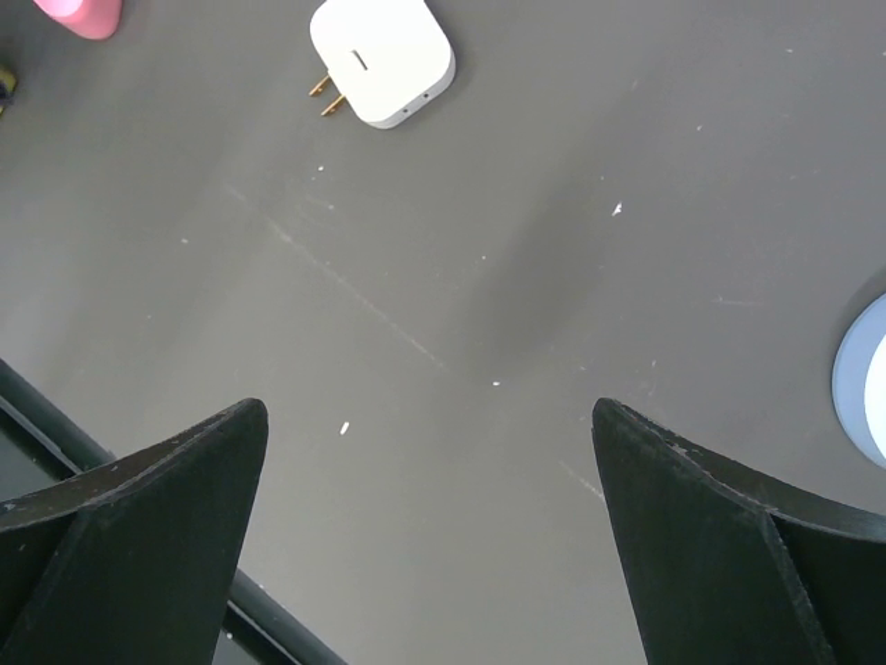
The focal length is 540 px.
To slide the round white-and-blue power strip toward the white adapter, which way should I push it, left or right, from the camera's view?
left
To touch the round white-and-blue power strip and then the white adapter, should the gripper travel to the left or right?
left
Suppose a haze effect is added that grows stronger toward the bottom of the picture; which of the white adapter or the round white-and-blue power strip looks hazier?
the round white-and-blue power strip
